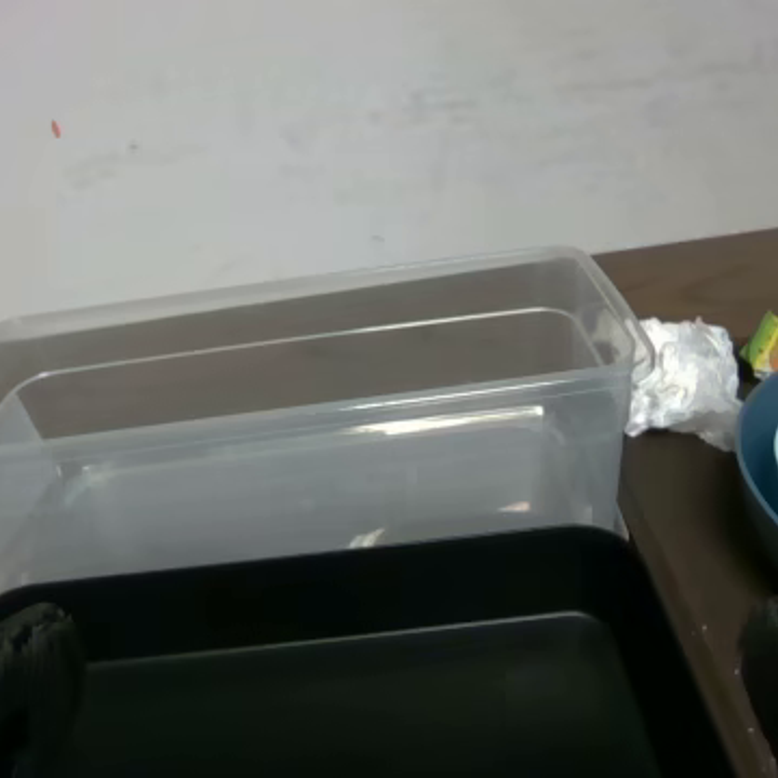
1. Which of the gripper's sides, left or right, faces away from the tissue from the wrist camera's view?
left
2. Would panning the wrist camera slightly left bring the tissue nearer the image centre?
no
